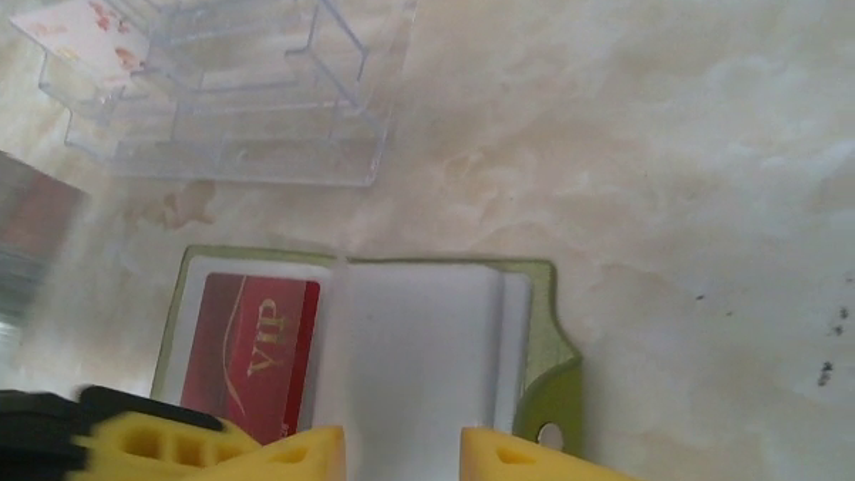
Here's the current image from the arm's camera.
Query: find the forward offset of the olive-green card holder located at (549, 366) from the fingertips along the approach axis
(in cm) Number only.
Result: 7.0
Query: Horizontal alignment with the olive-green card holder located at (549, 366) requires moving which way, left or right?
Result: right
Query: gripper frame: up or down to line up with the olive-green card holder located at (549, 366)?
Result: down
